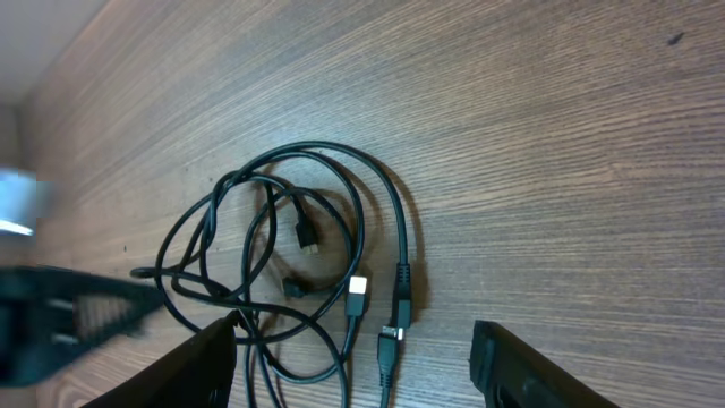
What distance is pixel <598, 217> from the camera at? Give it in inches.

roughly 7.7 inches

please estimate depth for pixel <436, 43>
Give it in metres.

roughly 0.246 metres

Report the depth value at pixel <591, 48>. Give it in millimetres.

roughly 196 millimetres

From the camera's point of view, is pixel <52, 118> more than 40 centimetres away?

yes

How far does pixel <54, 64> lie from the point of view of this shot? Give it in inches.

roughly 25.9 inches

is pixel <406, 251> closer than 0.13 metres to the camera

no

